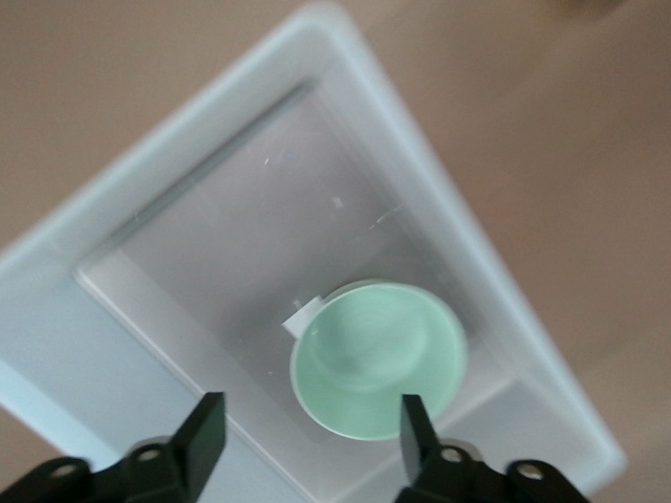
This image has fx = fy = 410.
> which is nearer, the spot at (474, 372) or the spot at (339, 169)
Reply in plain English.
The spot at (339, 169), I think.
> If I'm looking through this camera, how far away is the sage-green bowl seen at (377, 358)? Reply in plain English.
Roughly 32.2 cm from the viewpoint.
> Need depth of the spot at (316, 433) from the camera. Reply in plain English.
About 34.2 cm from the camera.
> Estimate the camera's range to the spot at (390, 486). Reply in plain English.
36.6 cm.
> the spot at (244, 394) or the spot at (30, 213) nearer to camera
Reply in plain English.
Going with the spot at (30, 213).
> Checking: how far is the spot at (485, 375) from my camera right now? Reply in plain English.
Close to 33.7 cm.
